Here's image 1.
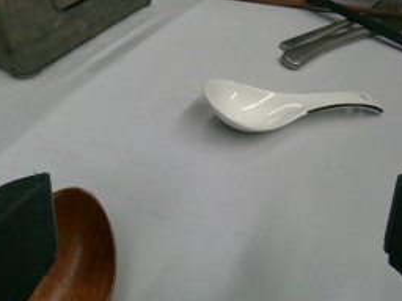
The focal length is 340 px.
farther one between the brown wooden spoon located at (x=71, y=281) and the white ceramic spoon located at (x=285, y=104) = the white ceramic spoon
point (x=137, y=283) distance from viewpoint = 13.8 cm
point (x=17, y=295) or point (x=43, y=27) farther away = point (x=43, y=27)
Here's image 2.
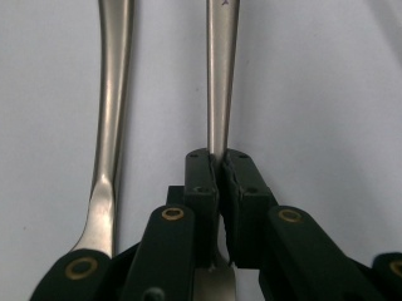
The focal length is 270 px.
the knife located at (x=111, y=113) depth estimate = 11.4 cm
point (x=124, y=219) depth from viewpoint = 11.0 cm
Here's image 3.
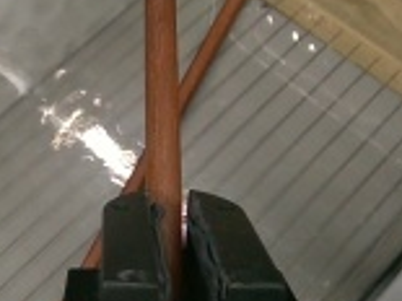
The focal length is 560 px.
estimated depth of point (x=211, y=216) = 9.4 cm
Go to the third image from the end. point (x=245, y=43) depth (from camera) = 28.0 cm
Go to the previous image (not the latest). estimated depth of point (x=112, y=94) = 11.5 cm
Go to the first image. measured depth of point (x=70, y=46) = 23.1 cm
